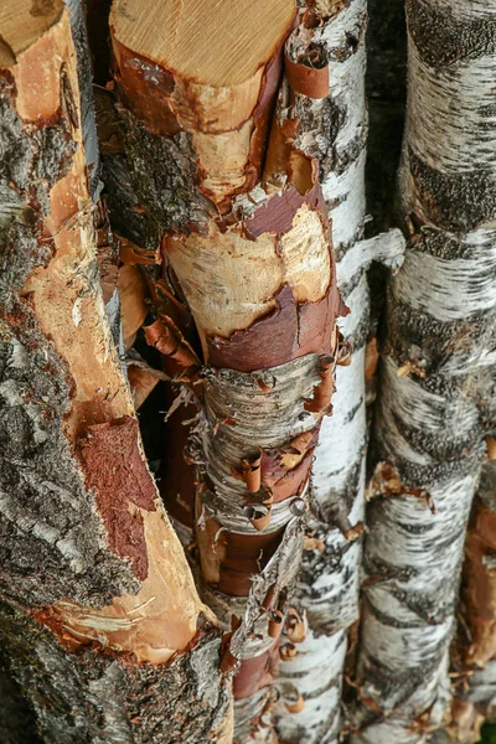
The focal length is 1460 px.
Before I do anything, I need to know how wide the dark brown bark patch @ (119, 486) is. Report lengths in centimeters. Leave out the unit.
3.6
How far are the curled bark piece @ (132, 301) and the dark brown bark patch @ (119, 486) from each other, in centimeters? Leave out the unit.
14.4
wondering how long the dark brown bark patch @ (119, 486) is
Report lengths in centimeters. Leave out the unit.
9.1
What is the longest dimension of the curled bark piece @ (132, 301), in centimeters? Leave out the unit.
5.0
